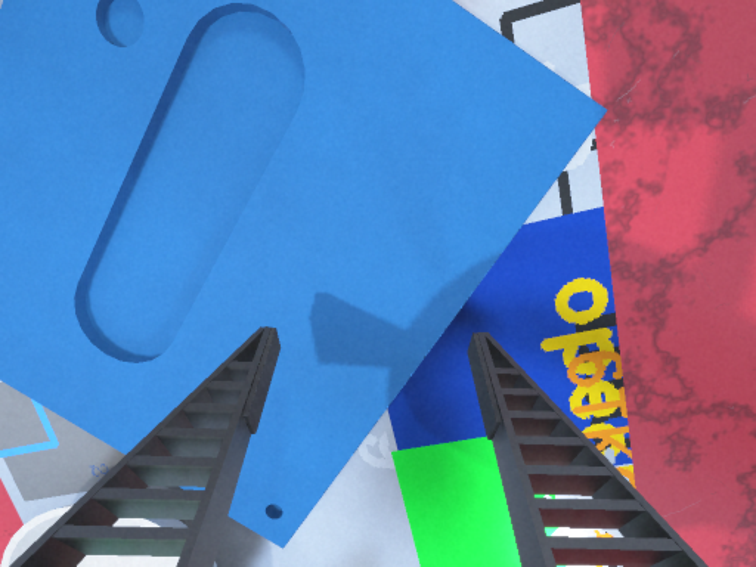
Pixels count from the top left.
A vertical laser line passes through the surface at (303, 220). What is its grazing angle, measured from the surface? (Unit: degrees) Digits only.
90

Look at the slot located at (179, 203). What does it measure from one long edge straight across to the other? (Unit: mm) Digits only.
40

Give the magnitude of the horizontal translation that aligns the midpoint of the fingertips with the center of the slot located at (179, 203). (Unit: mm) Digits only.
80

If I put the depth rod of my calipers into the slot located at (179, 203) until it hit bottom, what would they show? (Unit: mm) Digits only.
5

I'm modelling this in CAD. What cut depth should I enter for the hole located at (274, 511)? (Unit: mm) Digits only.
4

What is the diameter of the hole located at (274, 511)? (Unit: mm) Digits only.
7

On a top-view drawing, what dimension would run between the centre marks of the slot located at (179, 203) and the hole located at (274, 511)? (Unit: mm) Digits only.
126

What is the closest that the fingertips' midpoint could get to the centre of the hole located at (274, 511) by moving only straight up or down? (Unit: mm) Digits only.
93

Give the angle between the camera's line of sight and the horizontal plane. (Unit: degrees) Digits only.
78

